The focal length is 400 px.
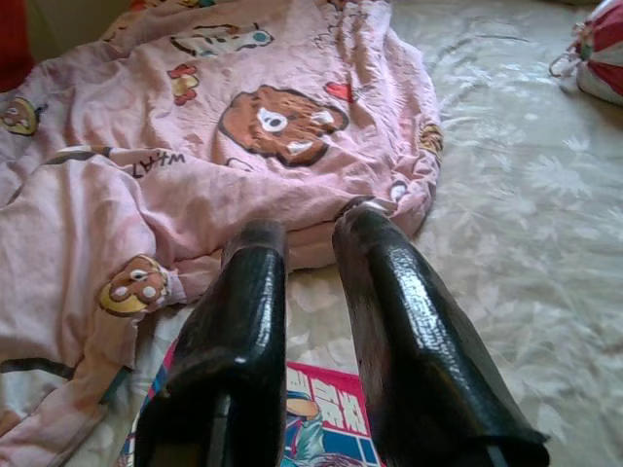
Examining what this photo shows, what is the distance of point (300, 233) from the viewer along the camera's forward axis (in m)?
0.432

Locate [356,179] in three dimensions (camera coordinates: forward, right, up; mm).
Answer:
(495, 63, 63)

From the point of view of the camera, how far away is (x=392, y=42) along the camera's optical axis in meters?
0.787

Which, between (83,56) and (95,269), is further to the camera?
(83,56)

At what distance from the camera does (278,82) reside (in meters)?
0.714

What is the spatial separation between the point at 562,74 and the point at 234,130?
656 millimetres

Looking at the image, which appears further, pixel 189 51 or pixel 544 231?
pixel 189 51

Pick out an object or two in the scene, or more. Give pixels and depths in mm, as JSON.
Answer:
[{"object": "book", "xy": [311, 419], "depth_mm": 325}]

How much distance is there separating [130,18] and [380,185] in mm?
806

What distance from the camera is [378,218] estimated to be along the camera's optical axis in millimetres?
87

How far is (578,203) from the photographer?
528 millimetres

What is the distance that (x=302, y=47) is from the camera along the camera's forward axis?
81.6 centimetres

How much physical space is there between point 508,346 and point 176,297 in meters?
0.336

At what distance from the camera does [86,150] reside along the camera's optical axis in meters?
0.449

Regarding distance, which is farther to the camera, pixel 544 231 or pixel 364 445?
pixel 544 231

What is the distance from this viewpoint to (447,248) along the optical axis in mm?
468

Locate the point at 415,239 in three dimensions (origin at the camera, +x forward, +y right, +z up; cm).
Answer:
(47.7, 13.2, -1.3)

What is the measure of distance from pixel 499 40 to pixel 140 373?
3.246ft
